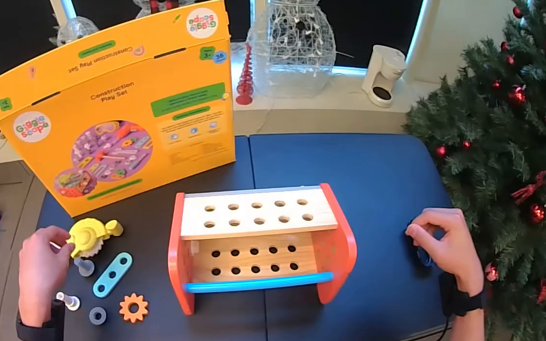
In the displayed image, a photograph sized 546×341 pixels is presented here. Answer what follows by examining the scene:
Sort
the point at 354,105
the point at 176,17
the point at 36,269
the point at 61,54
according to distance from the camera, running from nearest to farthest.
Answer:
the point at 36,269 < the point at 61,54 < the point at 176,17 < the point at 354,105

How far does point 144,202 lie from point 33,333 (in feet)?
1.21

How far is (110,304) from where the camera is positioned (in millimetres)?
431

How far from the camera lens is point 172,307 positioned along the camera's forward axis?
45.4cm

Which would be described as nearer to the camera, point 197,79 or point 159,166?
point 197,79

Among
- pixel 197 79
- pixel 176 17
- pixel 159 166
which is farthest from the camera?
pixel 159 166

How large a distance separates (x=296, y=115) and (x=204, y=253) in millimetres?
968

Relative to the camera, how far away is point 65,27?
83.1 cm

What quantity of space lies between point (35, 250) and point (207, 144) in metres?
0.37

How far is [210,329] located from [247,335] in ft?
0.21

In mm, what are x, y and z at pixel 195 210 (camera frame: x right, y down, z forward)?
(-114, 59, 426)

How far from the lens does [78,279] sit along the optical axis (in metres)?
0.44

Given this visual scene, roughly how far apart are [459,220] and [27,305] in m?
0.58

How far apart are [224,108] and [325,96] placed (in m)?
0.93

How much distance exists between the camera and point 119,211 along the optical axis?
55.7 centimetres

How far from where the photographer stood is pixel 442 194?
696 mm

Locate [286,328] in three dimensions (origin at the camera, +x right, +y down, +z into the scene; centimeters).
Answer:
(3.4, 26.6, 46.4)

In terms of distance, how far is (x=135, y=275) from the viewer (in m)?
0.48

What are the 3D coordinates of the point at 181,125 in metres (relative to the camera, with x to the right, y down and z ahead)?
(-0.162, -0.082, 0.514)

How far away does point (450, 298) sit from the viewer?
379mm

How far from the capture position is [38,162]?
15.45 inches

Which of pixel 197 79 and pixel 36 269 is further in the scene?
pixel 197 79

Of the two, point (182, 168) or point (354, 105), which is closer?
point (182, 168)
